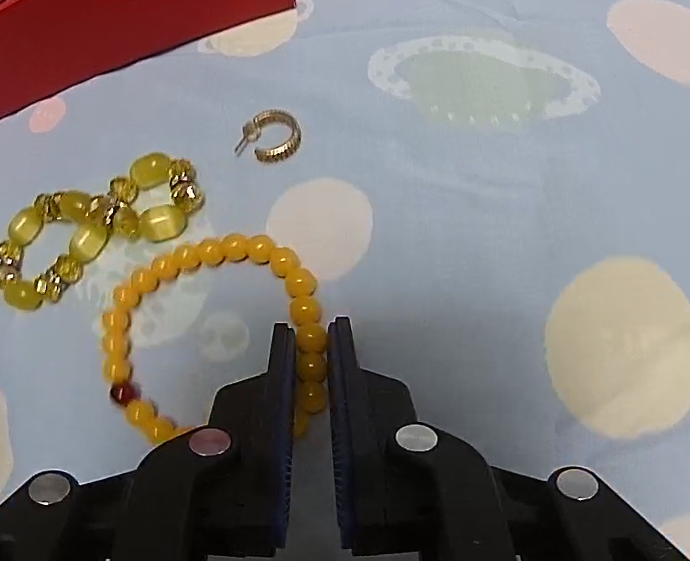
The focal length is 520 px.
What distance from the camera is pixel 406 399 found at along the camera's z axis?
0.10 m

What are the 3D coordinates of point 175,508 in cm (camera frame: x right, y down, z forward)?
(-2.3, 3.2, 6.5)

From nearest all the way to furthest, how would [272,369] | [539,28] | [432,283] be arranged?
[272,369] < [432,283] < [539,28]

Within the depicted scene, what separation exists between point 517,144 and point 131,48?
0.14 m

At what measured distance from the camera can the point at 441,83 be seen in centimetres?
15.2

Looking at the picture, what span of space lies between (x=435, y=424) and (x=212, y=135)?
0.11 metres

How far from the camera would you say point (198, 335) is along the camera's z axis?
0.444 ft

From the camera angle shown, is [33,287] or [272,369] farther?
[33,287]

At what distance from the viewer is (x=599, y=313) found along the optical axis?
12.0 centimetres

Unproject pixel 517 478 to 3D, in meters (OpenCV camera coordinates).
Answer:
(0.028, 0.033, 0.077)

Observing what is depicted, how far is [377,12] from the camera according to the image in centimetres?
16.9

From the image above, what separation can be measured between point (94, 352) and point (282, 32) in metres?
0.13

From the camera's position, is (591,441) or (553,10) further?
(553,10)

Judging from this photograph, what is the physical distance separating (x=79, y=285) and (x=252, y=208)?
60 mm

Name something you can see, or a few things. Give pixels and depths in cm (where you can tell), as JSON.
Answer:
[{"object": "red box", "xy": [109, 18], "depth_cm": 15.6}, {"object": "orange bead bracelet", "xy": [218, 327]}, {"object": "pale yellow chunky bead bracelet", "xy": [95, 229]}]

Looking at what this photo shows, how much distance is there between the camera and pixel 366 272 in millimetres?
135

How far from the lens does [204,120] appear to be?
16.3 centimetres

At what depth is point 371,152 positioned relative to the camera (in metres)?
0.15
